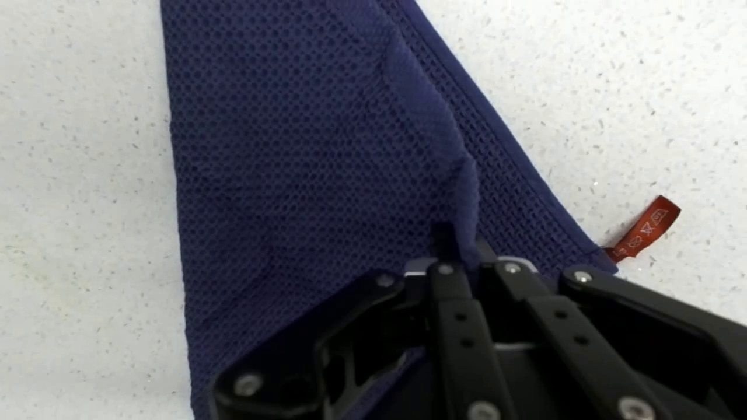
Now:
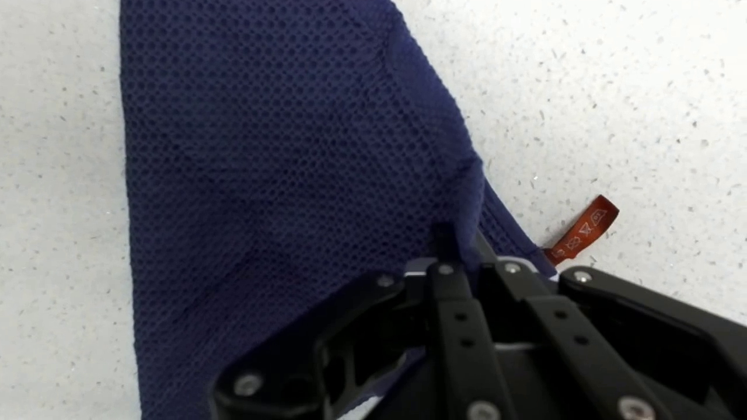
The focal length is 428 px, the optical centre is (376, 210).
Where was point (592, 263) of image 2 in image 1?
[651, 263]
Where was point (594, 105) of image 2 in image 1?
[652, 112]
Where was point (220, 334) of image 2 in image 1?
hidden
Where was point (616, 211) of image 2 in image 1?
[677, 210]
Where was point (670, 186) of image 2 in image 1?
[728, 186]
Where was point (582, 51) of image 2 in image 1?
[640, 61]
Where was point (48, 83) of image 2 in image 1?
[122, 113]
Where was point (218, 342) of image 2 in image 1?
hidden
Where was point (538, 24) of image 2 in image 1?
[596, 37]
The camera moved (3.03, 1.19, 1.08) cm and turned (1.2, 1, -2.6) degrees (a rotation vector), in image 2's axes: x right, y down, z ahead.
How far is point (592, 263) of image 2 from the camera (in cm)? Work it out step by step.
In image 1: (651, 263)
Lens distortion: small
Corrected for the turn = (651, 263) rotated by (-1.2, -1, 2.6) degrees = (639, 284)
Shift in x = 639 - 592 = 47 px
Pixels from centre = 639 - 376 = 263 px
Depth = (focal length × move right - pixels from centre × move ahead) / shift = (428 × 3.03 - 263 × 1.08) / 47 = (1296.84 - 284.04) / 47 = 1012.8 / 47 = 21.5 cm
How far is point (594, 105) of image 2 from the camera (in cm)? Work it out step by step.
In image 1: (652, 112)
Lens distortion: small
Corrected for the turn = (652, 112) rotated by (-1.2, -1, 2.6) degrees = (644, 135)
Shift in x = 644 - 594 = 50 px
Pixels from centre = 644 - 376 = 268 px
Depth = (focal length × move right - pixels from centre × move ahead) / shift = (428 × 3.03 - 268 × 1.08) / 50 = (1296.84 - 289.44) / 50 = 1007.4 / 50 = 20.1 cm
